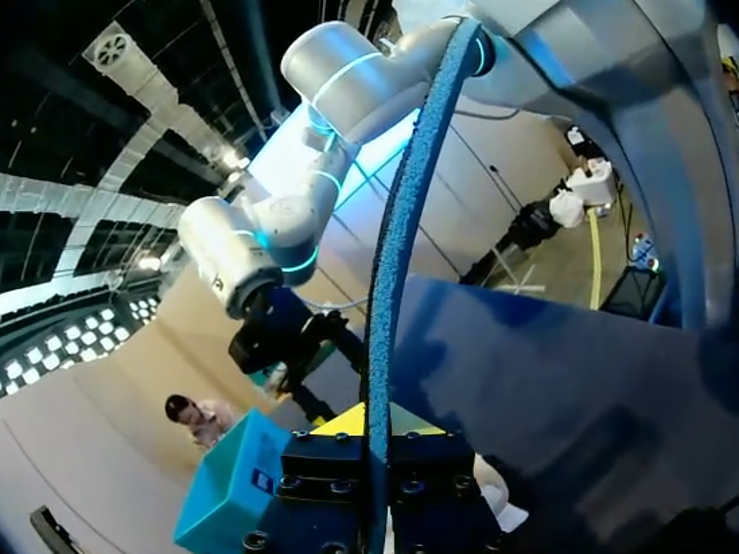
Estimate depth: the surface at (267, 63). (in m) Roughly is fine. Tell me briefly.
Approximately 3.8 m.

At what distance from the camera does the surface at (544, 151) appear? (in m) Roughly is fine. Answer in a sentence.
It's roughly 2.1 m from the lens.

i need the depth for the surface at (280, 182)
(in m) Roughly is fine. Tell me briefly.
1.7 m, roughly.

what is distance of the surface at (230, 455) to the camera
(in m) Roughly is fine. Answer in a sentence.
I'd estimate 0.7 m.

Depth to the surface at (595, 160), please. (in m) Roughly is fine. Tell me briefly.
1.6 m or so.

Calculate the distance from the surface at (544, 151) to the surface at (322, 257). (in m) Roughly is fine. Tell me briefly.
Estimated: 2.3 m.

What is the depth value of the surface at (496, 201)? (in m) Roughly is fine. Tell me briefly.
About 2.2 m from the camera.

